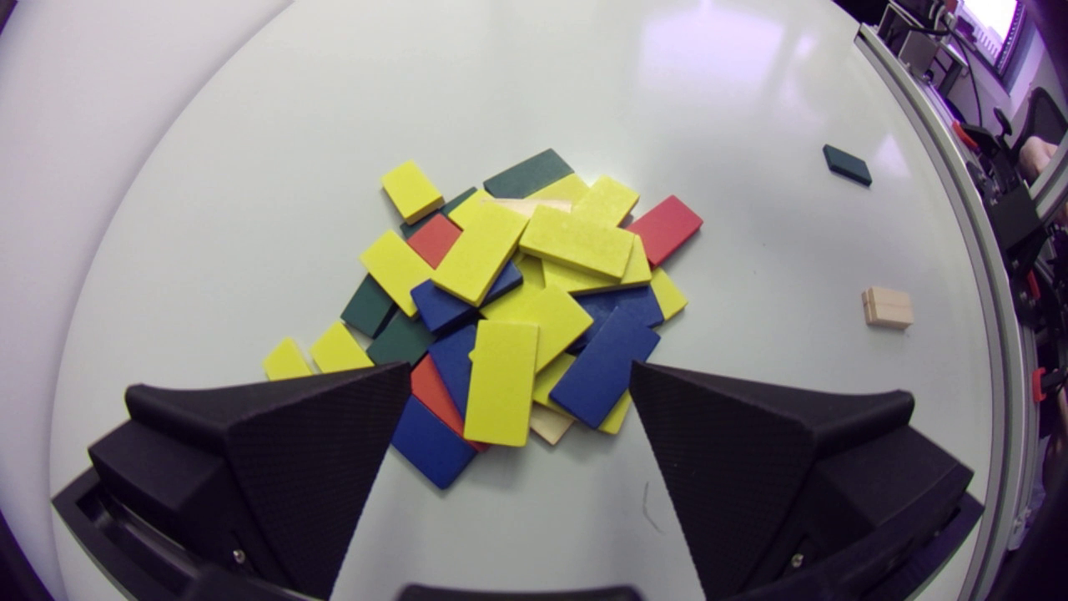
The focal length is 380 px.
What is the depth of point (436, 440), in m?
0.13
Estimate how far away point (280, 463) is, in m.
0.05
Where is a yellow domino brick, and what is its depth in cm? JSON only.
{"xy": [506, 340], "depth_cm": 12.8}
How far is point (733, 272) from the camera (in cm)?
15.8
